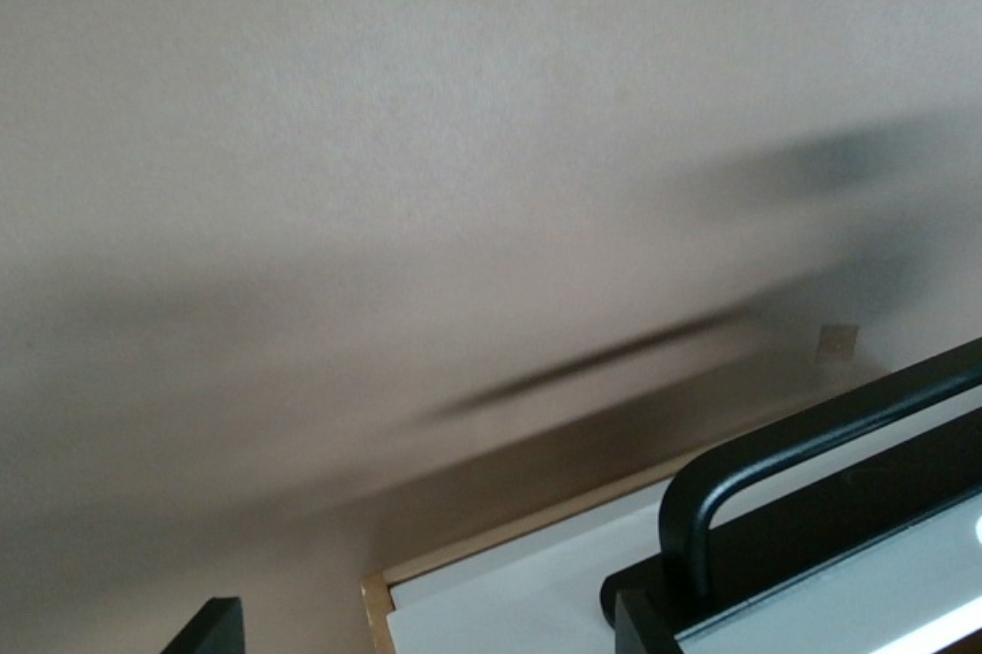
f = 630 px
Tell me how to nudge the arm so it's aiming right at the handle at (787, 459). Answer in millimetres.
Right 107 millimeters and up 33 millimeters.
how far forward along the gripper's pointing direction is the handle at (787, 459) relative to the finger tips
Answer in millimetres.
28 millimeters.
